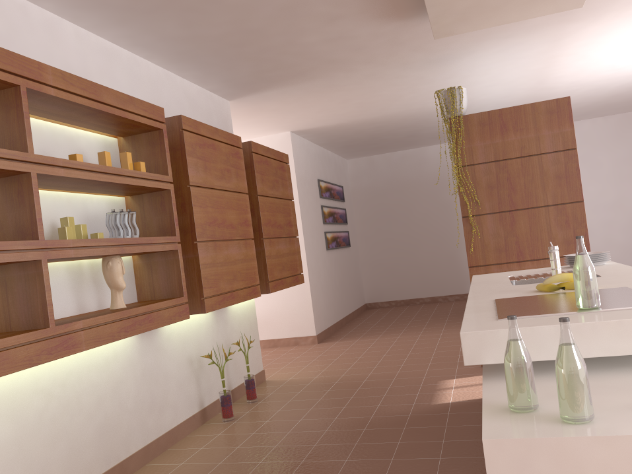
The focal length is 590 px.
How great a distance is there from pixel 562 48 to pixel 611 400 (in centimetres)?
423

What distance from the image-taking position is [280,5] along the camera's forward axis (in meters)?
3.34

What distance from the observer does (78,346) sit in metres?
2.39

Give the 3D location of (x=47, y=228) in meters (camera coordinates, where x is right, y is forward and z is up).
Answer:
(-1.25, 2.73, 0.04)

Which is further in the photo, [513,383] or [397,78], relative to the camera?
[397,78]

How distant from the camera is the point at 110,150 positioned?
10.8 ft

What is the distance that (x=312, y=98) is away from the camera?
18.0 feet

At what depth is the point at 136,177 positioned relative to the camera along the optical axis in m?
2.97

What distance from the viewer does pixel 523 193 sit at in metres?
4.53

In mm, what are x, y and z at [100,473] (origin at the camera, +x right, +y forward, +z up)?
(-1095, 2965, -1201)

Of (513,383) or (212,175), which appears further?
(212,175)

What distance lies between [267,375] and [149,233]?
2.46m

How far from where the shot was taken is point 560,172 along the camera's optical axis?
4.46 m

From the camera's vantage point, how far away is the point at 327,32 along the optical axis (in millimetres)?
3846

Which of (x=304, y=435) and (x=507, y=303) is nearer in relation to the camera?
(x=507, y=303)

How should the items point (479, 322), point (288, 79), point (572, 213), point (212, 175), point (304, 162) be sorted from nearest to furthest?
point (479, 322) < point (212, 175) < point (572, 213) < point (288, 79) < point (304, 162)

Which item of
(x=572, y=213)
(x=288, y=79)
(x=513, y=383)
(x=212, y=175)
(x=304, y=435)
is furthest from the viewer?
(x=288, y=79)

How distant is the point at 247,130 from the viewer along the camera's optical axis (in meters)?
6.50

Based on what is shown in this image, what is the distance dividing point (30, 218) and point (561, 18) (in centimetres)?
372

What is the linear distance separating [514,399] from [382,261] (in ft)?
26.9

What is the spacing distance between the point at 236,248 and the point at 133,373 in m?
1.11

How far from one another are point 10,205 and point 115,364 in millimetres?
1222

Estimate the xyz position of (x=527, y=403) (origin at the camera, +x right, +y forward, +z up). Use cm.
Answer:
(51, 139, -40)
